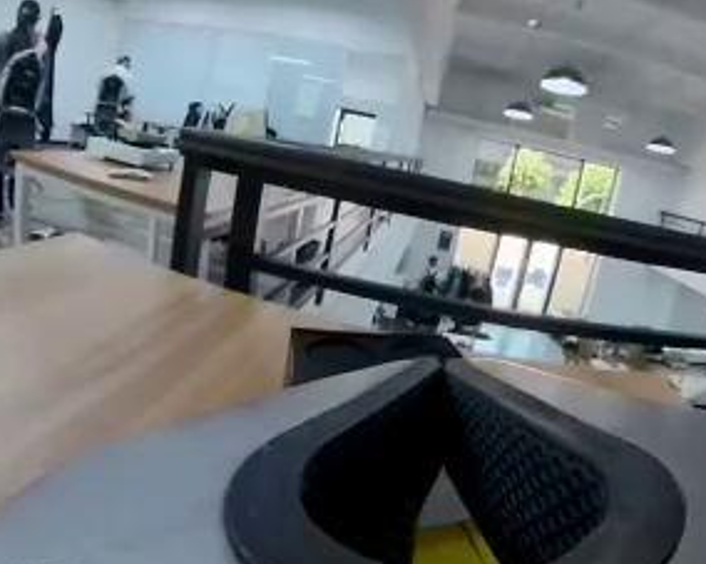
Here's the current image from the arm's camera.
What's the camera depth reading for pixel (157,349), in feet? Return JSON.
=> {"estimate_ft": 1.6}
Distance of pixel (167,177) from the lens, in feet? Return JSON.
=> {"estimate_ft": 4.8}
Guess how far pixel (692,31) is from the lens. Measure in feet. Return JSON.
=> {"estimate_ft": 9.2}
